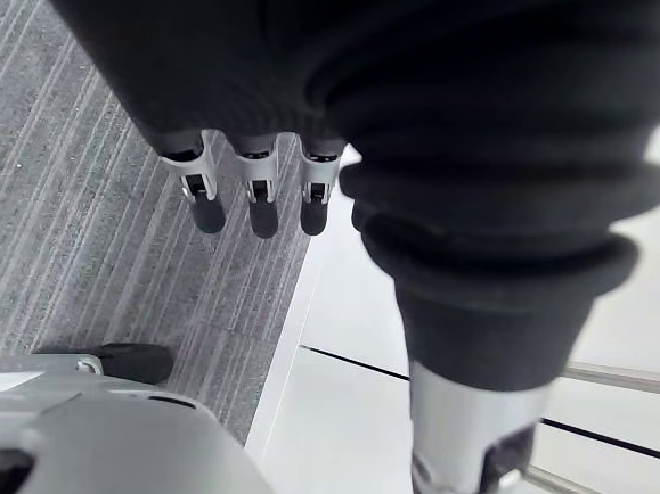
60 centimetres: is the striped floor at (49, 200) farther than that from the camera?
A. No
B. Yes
A
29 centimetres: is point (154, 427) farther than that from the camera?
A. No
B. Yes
A
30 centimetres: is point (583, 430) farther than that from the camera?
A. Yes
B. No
B
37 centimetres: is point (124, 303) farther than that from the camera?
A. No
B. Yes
B
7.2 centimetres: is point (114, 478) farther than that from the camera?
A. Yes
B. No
A
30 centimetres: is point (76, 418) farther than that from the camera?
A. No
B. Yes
A
